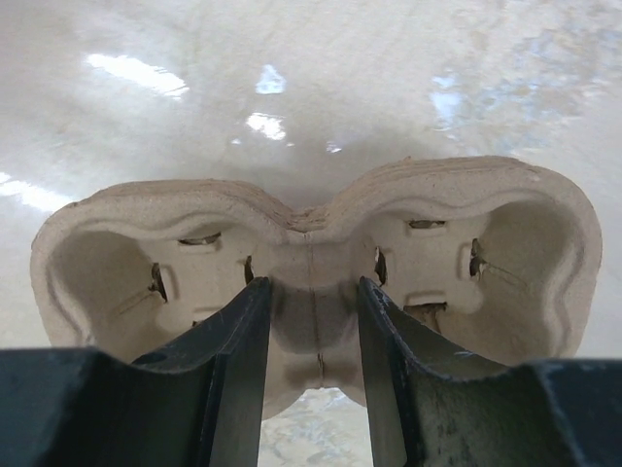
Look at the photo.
Question: Give the depth of the spot at pixel x=194, y=124 relative to the camera.
(1) 128.1 cm
(2) 23.7 cm
(3) 41.6 cm
(4) 73.0 cm
Answer: 2

Question: Is the spot at pixel x=144, y=341 nearer to the point the photo was taken from than the spot at pixel x=441, y=429?
(1) Yes
(2) No
Answer: 2

Question: distance camera the spot at pixel x=392, y=297
(1) 19.3 cm
(2) 10.7 cm
Answer: 1

Question: The spot at pixel x=129, y=355 and the spot at pixel x=566, y=23: distance?
(1) 9.1 cm
(2) 30.3 cm
(3) 5.0 cm
(4) 16.7 cm
Answer: 2

Question: Could you tell me how far apart the spot at pixel x=160, y=357 and the spot at pixel x=194, y=124 really are?
(1) 46.4 cm
(2) 19.5 cm
(3) 30.1 cm
(4) 71.7 cm
Answer: 2

